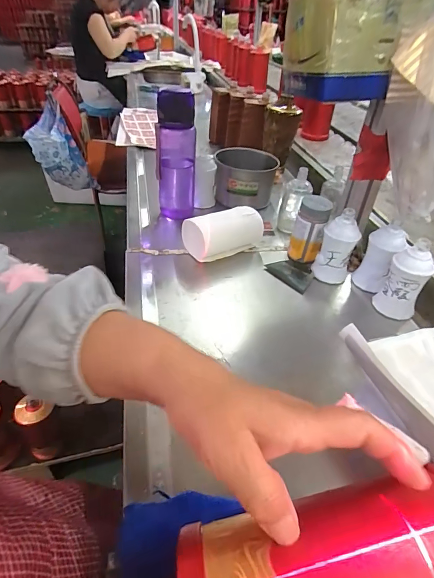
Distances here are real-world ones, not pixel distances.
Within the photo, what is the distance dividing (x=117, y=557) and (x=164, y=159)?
645 mm

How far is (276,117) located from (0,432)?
1048mm

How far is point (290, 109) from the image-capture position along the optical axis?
856 millimetres

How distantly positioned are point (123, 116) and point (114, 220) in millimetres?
1019

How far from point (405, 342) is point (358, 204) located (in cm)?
28.8

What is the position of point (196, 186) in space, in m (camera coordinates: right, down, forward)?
(-0.041, -0.210, 0.716)

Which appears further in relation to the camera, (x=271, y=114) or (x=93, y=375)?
(x=271, y=114)

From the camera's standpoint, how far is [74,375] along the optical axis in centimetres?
24.5

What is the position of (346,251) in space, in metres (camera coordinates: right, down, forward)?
(0.203, -0.060, 0.548)

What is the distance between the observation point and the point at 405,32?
0.395m

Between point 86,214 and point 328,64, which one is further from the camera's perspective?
point 86,214

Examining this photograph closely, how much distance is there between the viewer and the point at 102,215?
2.086m

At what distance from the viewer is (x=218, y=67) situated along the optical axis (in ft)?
7.051

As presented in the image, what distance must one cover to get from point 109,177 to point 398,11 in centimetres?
134.6

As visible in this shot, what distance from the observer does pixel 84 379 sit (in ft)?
0.802

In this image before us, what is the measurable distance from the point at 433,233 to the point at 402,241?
0.213 m

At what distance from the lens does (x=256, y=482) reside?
0.176m

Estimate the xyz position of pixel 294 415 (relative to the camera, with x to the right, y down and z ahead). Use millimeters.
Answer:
(42, 69, 189)

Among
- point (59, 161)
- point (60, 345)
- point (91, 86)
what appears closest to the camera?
point (60, 345)

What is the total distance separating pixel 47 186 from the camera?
86.33 inches

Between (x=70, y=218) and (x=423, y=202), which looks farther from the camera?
(x=70, y=218)

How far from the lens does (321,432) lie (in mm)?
189

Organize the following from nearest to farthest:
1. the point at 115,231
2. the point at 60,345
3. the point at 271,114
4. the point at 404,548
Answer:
the point at 404,548, the point at 60,345, the point at 271,114, the point at 115,231
